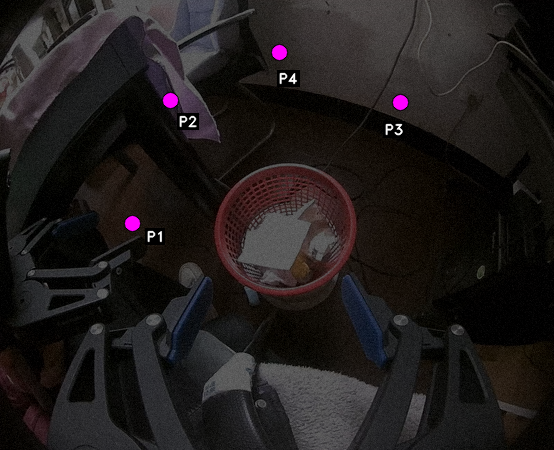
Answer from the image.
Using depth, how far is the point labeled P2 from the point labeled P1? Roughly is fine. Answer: I'd say 895 millimetres.
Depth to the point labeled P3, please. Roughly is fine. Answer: I'd estimate 704 millimetres.
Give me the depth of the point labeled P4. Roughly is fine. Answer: Looks like 768 millimetres.
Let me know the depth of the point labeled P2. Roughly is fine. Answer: Roughly 253 millimetres.
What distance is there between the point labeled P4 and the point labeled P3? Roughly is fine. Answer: Looks like 600 millimetres.
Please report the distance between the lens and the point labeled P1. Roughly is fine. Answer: Estimated at 907 millimetres.
